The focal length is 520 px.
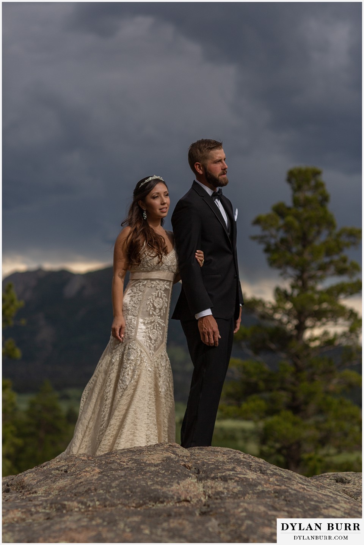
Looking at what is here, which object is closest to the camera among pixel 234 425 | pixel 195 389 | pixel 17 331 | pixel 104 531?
pixel 104 531

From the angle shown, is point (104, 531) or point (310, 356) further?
point (310, 356)

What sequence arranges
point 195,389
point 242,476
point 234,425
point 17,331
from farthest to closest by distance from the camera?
point 17,331
point 234,425
point 195,389
point 242,476

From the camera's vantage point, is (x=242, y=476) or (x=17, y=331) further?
(x=17, y=331)

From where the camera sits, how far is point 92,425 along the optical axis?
431cm

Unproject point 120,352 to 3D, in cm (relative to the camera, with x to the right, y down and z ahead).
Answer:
(-50, 65, 429)

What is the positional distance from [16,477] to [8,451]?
15038 mm

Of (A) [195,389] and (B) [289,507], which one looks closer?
(B) [289,507]

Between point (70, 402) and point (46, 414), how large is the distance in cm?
1912

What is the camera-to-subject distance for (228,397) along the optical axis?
13.8 metres

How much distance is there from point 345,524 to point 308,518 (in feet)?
0.74

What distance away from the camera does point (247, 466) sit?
10.9 feet

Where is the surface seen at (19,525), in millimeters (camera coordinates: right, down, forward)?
(-778, 1208, 2514)

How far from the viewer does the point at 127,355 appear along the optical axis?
13.8 feet

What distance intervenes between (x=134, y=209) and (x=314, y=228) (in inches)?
430

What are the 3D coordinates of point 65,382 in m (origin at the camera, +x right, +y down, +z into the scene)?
(-12.11, 11.35, 54.34)

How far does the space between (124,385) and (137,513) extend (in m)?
1.59

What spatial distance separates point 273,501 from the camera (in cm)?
280

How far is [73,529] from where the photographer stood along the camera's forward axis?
2.41m

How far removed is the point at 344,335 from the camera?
534 inches

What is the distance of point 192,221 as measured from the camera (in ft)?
13.6

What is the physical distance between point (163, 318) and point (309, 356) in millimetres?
10221

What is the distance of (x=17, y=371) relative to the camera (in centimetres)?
5522
